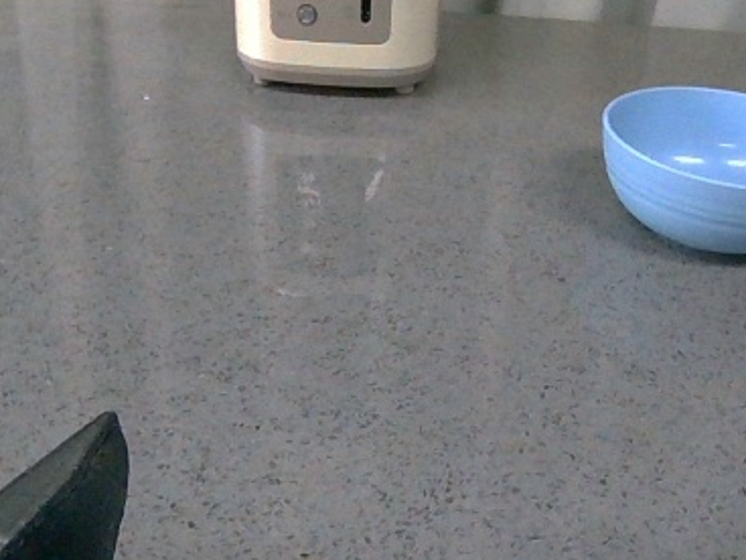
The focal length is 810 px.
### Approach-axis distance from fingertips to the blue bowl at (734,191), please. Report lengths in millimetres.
about 265 millimetres

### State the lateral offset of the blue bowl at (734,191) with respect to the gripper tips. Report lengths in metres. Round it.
0.16 metres to the right

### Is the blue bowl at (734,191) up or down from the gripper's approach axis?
down

